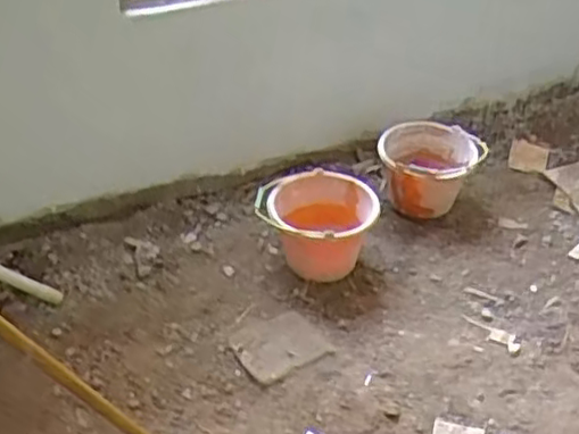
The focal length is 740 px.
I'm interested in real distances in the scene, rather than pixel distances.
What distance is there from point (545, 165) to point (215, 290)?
1.085 m

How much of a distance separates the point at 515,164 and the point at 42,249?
1384 mm

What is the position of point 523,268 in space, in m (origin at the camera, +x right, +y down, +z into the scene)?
(0.612, 0.135, 1.925)

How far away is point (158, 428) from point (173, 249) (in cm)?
57.6

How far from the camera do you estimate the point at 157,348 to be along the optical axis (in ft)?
5.758

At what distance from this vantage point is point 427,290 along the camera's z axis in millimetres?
1897

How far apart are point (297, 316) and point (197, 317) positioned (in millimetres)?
244

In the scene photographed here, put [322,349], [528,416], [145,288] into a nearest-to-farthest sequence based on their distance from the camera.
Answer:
[528,416] < [322,349] < [145,288]

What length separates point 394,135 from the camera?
2082 millimetres

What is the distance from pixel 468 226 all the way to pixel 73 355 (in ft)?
3.609

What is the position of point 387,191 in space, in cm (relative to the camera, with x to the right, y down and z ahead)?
(27.9, -7.3, 211.5)

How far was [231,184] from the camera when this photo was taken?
2.199 metres

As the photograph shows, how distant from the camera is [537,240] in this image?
2.020m

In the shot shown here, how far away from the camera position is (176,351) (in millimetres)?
1744

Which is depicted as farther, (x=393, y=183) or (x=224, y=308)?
(x=393, y=183)

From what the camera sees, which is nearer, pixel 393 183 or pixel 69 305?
pixel 69 305

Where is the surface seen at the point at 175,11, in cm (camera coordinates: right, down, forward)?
(-31.0, -56.0, 204.3)

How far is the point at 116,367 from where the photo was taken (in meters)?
1.723

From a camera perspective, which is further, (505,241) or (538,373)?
(505,241)

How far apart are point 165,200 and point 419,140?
0.754 metres

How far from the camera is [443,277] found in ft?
6.322

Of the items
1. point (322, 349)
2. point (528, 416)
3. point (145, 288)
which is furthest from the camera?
point (145, 288)

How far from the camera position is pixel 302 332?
1784 millimetres
